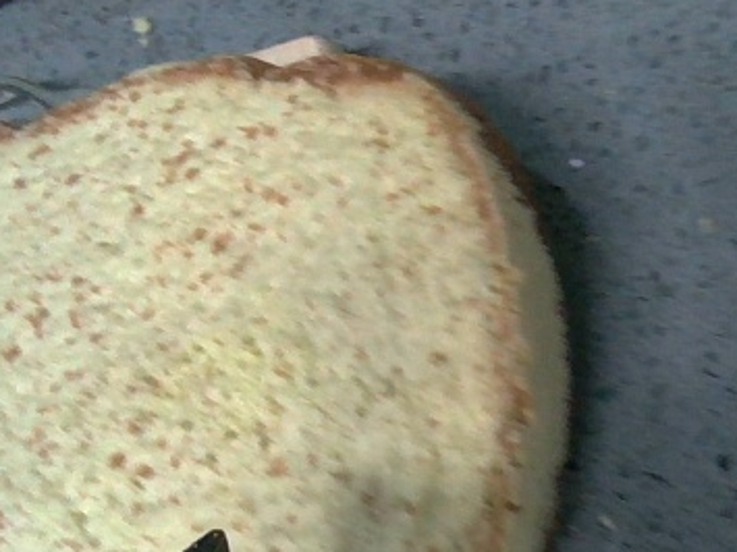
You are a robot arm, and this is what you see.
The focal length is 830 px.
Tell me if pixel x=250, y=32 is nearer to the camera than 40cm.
yes
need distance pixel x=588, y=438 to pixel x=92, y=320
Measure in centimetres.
It's about 9.0cm.
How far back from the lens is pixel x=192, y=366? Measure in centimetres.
Approximately 14.2cm.
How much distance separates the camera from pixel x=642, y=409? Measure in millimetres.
About 127mm.
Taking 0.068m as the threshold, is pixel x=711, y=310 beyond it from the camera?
yes
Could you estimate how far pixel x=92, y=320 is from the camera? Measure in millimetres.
About 155mm.
